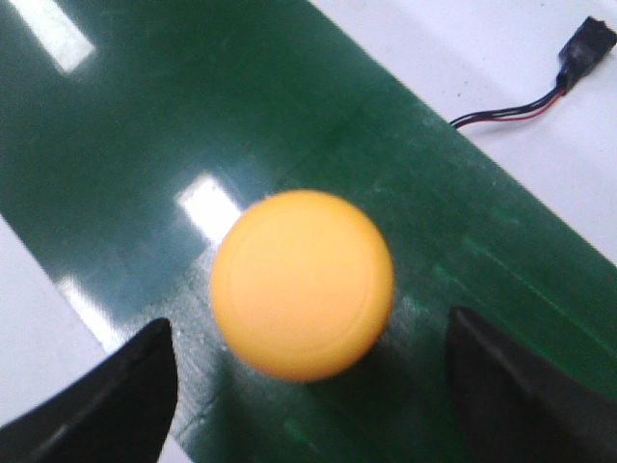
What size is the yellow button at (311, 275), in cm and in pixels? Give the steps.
True span ≈ 3.9 cm
Endpoints: (235, 353), (368, 219)
Span in pixels = √((368 − 235)² + (353 − 219)²) = 189 px
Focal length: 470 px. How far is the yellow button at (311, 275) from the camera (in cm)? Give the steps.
Distance from the camera = focal length × true span ÷ span in pixels = 470 × 3.9 ÷ 189 = 9.7 cm
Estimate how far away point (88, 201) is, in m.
0.180
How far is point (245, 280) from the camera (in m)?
0.096
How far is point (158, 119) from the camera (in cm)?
18.7
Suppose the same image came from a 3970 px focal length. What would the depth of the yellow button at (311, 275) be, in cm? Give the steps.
Distance from the camera = focal length × true span ÷ span in pixels = 3970 × 3.9 ÷ 189 = 81.9 cm
